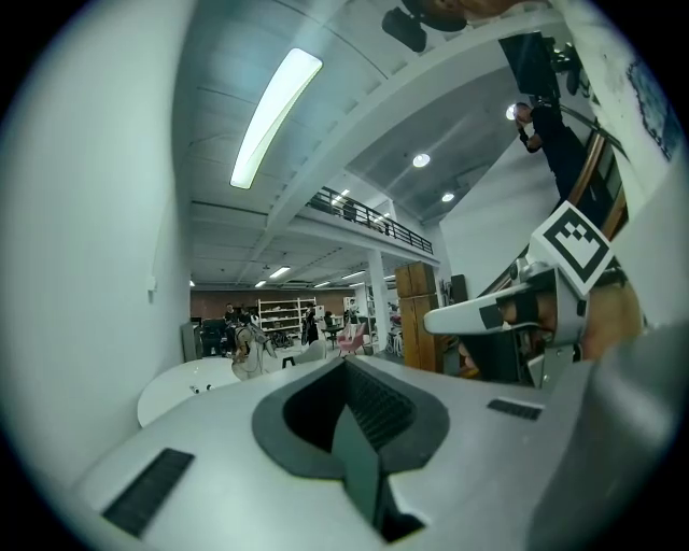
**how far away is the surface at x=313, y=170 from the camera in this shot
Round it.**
about 133 cm

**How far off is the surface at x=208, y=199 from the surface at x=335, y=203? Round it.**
about 264 cm

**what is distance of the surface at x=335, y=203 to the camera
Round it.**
about 362 cm

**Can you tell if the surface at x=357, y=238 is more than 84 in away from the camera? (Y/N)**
Y

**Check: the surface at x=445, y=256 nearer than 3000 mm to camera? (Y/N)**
N

